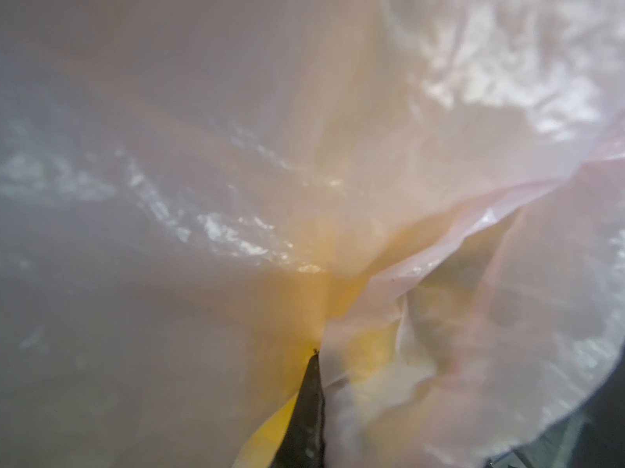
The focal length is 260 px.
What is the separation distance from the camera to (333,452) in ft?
0.236

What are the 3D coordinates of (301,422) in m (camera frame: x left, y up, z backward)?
(0.002, -0.044, -0.067)

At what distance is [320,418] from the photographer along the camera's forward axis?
2.76 inches

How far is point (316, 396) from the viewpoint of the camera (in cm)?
7.5

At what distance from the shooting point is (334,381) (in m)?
0.085

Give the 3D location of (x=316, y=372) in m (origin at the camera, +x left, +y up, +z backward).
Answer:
(-0.001, -0.039, -0.081)

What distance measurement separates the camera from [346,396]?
3.31 inches

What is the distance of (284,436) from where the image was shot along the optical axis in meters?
0.064

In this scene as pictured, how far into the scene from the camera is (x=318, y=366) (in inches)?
3.30

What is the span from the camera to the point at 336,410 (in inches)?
3.12

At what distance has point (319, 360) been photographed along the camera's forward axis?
8.7cm
